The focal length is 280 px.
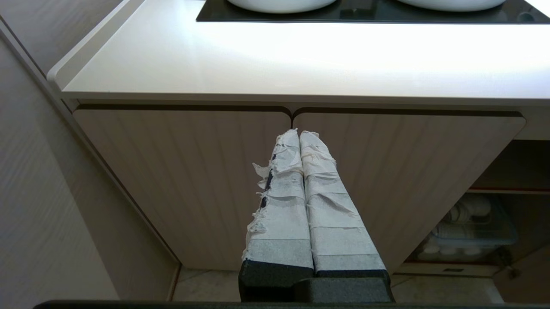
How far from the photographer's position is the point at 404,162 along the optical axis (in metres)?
0.579

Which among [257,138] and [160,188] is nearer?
[257,138]

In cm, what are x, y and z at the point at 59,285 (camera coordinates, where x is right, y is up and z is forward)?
(-45.9, -27.1, 58.7)

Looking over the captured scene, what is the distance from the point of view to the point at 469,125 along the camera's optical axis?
0.495 m

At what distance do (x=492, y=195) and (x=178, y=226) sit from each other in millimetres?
1172

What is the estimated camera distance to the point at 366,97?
466 millimetres

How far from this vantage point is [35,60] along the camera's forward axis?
1.616 feet

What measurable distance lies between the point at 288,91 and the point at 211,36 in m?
0.260

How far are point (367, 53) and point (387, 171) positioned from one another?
9.81 inches

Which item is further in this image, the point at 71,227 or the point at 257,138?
the point at 71,227

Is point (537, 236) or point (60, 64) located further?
point (537, 236)

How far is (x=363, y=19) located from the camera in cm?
65.4

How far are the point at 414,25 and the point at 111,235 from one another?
91.7cm

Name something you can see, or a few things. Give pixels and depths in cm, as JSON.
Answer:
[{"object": "closed cabinet", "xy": [181, 171], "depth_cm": 63.8}]

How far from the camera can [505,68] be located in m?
0.515

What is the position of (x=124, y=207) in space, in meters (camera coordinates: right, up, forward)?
(-0.432, -0.142, 0.793)

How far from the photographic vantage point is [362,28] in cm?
62.5

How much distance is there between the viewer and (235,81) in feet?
1.624
